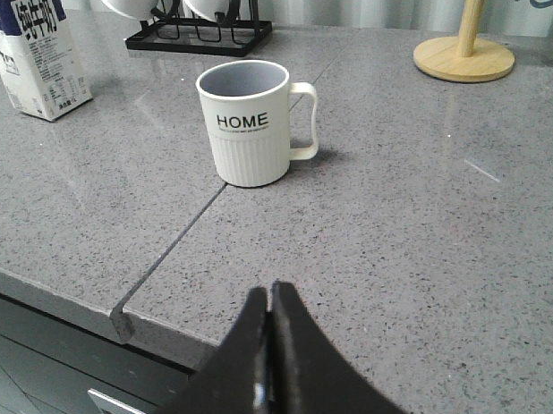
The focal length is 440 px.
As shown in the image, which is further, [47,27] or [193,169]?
[47,27]

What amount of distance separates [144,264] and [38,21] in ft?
1.108

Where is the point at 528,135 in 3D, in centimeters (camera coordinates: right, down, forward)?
(25.8, -7.4, 45.9)

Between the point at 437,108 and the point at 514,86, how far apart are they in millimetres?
113

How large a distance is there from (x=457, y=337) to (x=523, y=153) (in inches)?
9.31

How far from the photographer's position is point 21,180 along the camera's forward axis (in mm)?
464

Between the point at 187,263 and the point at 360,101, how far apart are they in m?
0.312

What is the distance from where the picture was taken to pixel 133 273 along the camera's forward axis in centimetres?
35.1

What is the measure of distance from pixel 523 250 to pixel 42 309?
15.05 inches

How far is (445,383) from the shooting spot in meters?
0.266

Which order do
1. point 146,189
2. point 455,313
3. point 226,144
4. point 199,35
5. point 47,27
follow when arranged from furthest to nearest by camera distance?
point 199,35
point 47,27
point 146,189
point 226,144
point 455,313

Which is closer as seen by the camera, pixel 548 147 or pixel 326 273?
pixel 326 273

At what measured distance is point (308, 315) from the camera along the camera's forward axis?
0.094 metres

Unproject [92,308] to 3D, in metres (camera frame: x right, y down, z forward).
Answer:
(-0.136, 0.074, 0.327)

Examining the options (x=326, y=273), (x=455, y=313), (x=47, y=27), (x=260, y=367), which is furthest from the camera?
(x=47, y=27)

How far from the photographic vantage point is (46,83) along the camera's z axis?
53.3 centimetres

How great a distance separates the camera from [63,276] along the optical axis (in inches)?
13.91

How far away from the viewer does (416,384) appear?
267mm

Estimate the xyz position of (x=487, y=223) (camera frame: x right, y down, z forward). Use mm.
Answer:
(171, 14, 364)

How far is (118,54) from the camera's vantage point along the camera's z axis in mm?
728

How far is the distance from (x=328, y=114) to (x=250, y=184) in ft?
0.540

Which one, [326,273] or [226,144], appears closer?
[326,273]

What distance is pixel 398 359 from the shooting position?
28.0cm
